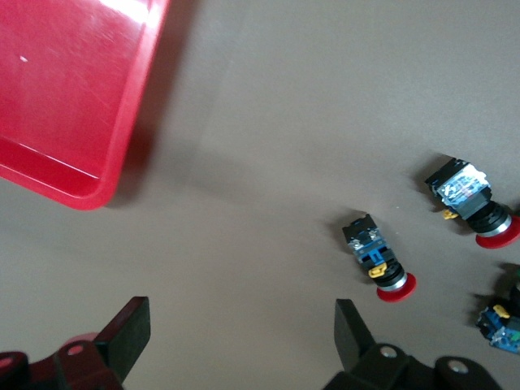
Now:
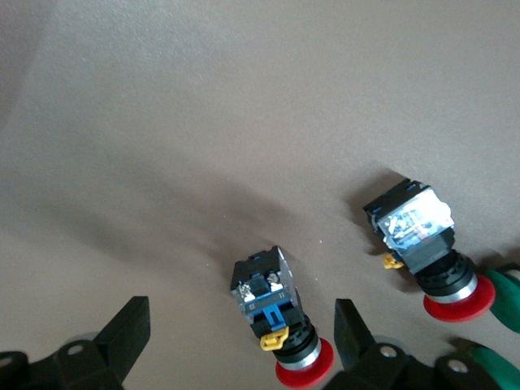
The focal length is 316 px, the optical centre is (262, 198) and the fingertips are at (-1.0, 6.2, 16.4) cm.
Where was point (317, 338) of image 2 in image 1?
[403, 270]
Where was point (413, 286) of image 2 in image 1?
[466, 230]
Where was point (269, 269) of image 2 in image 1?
[369, 228]
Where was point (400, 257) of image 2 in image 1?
[455, 210]
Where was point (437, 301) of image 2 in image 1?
[484, 236]
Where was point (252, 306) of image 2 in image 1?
[362, 251]
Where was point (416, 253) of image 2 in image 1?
[465, 206]
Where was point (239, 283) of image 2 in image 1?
[351, 239]
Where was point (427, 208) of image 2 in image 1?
[470, 176]
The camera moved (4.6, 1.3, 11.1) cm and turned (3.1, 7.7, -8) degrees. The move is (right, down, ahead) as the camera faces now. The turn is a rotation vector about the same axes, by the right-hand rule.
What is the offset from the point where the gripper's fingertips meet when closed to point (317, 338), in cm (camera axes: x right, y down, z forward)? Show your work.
Match in image 1: (403, 270)
Lens distortion: small
Corrected for the turn = (403, 270) rotated by (-3.1, -7.7, 8) degrees = (345, 300)
Parallax in y = 300 − 338 = -38 px
Pixels from centre = 300 − 198 = 102 px
Depth = (focal length × move down − pixels from centre × move ahead) ÷ parallax = (316 × 1.3 − 102 × 11.1) ÷ (-38) = (410.8 − 1132.2) ÷ (-38) = -721.4 ÷ (-38) = 19.0 cm
Right of the camera = (x − centre x) × depth ÷ focal length = (317 − 262) × 19.0 ÷ 316 = 3.3 cm
Down from the camera = (y − centre y) × depth ÷ focal length = (338 − 198) × 19.0 ÷ 316 = 8.4 cm
Offset = (right, down, depth) − fingertips = (3.3, 8.4, 19.0) − (-1.0, 6.2, 16.4) = (4.3, 2.2, 2.6) cm
Would the fingertips close on that exact spot? no
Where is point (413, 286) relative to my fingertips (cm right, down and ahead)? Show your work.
Match in image 1: (466, 230)
Lens distortion: small, but the point shifts too little to triangulate reliably
Estimated depth ≈ 20.5 cm
Right of the camera = (x − centre x) × depth ÷ focal length = (413 − 262) × 20.5 ÷ 316 = 9.8 cm
Down from the camera = (y − centre y) × depth ÷ focal length = (286 − 198) × 20.5 ÷ 316 = 5.7 cm
Offset = (right, down, depth) − fingertips = (9.8, 5.7, 20.5) − (-1.0, 6.2, 16.4) = (10.8, -0.5, 4.1) cm
Would the fingertips close on that exact spot? no
